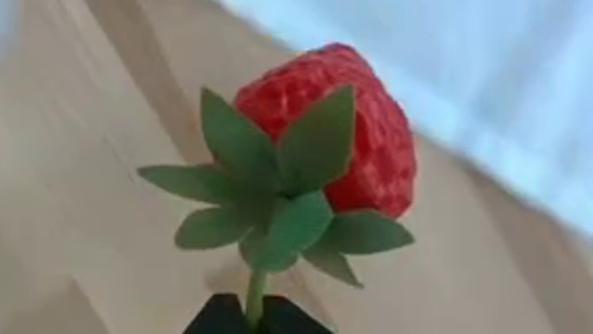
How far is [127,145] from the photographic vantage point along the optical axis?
0.187 m

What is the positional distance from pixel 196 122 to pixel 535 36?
0.103 metres

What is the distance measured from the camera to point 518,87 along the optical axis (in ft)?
0.696

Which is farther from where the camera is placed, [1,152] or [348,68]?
[1,152]

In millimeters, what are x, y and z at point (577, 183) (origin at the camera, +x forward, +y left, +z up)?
(222, -84, -6)

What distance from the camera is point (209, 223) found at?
0.115m

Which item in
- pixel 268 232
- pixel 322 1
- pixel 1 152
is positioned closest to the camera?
pixel 268 232

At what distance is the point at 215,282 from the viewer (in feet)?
0.636

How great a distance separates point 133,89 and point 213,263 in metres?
0.054

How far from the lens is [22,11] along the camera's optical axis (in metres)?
0.182

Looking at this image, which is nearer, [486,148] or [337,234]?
[337,234]

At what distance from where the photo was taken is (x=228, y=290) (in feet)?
0.640

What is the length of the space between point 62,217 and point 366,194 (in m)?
0.104

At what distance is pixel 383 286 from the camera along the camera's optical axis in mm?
207

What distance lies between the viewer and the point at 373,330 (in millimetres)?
207

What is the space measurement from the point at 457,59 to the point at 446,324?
79 mm

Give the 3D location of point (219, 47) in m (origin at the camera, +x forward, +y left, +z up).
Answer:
(0.195, 0.022, 0.034)

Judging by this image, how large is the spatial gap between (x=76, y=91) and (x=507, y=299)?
143 mm

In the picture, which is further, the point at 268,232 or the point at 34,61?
the point at 34,61

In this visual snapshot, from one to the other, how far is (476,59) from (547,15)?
0.026m

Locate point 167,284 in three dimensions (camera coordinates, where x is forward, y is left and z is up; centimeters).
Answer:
(19.0, 3.7, -3.3)

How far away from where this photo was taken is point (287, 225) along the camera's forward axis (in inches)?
4.13

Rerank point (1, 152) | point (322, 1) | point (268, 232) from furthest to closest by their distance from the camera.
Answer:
point (322, 1)
point (1, 152)
point (268, 232)
